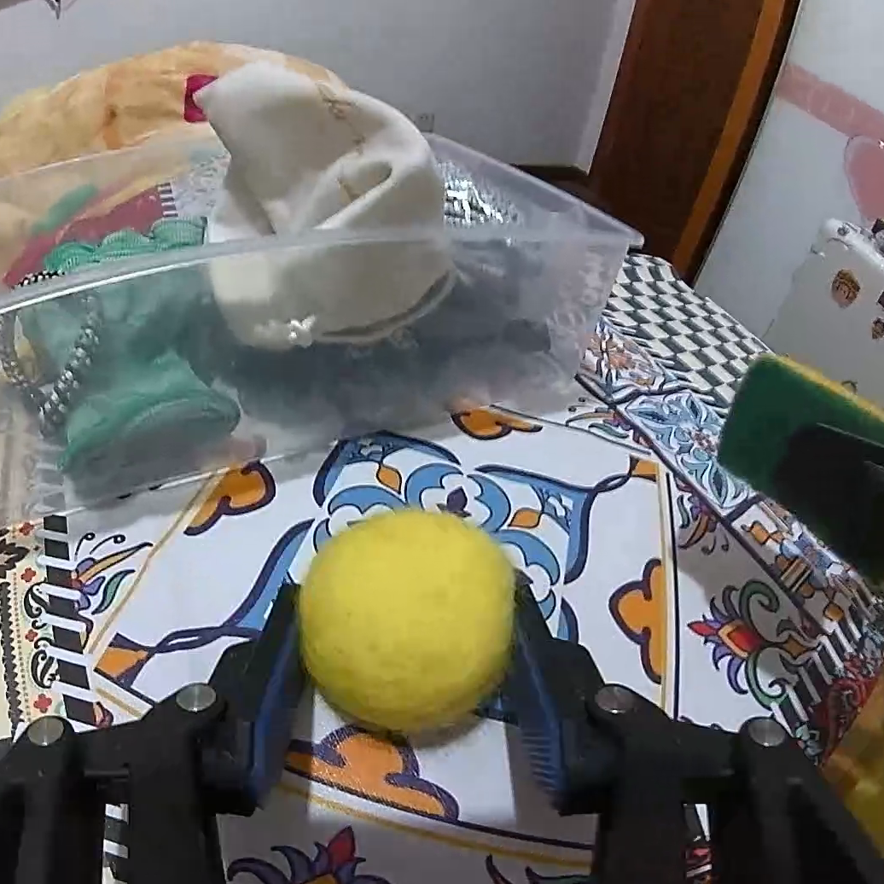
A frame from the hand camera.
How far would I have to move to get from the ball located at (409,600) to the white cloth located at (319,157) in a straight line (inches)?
~5 inches

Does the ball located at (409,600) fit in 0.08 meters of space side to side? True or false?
true

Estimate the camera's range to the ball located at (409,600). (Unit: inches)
~4 inches

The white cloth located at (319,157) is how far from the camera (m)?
~0.14 meters

